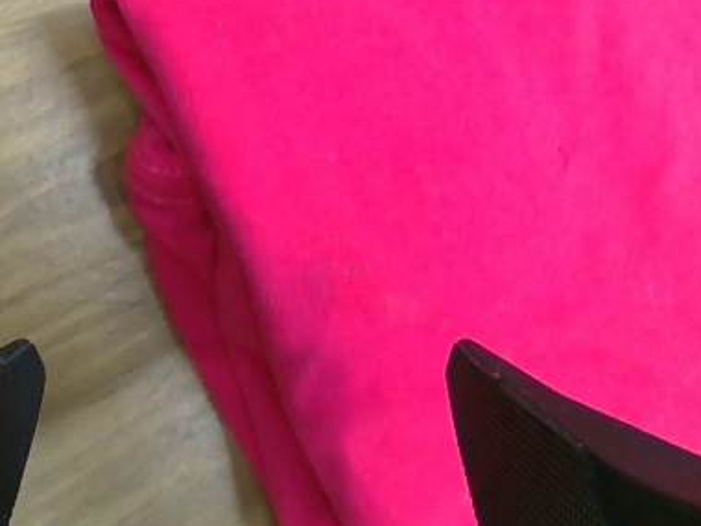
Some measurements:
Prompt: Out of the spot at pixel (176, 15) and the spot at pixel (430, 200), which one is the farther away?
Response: The spot at pixel (430, 200).

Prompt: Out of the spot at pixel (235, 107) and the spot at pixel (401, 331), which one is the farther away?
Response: The spot at pixel (401, 331).

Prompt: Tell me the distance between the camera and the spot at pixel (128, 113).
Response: About 6.9 in.

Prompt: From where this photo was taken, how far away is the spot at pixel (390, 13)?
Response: About 7.4 in.

